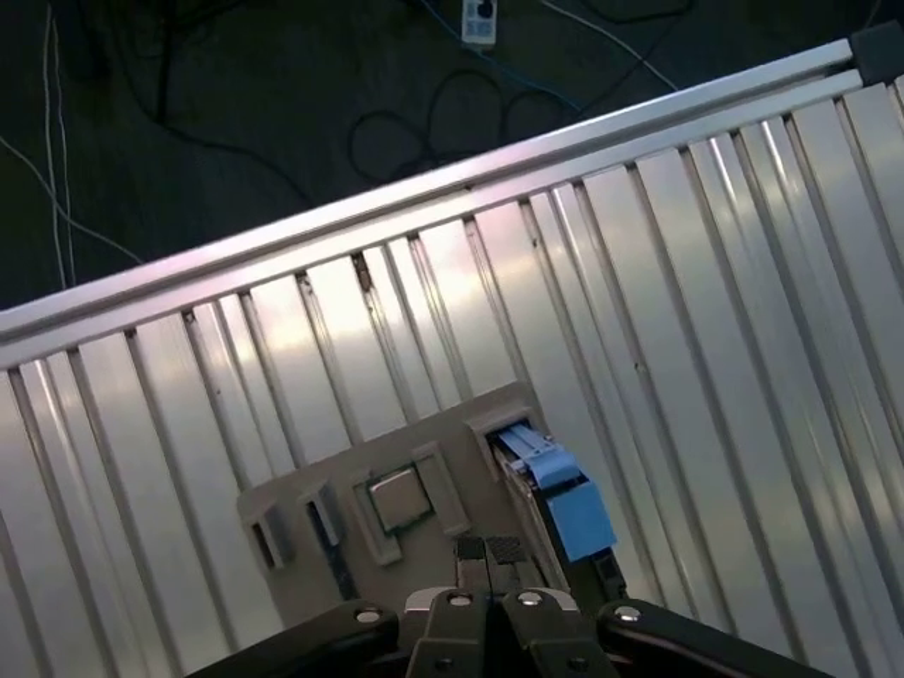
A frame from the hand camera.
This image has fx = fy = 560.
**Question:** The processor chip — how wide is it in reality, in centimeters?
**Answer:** 3.2

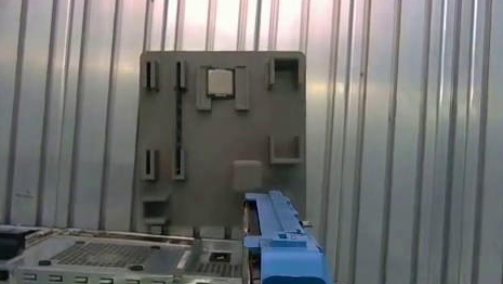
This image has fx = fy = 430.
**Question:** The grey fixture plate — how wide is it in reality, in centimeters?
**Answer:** 20.7

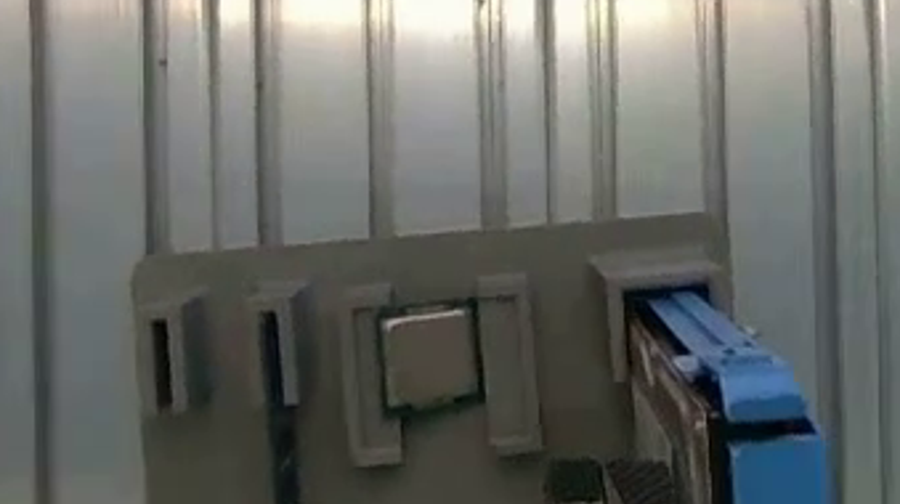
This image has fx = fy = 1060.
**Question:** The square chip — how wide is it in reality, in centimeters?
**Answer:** 3.1

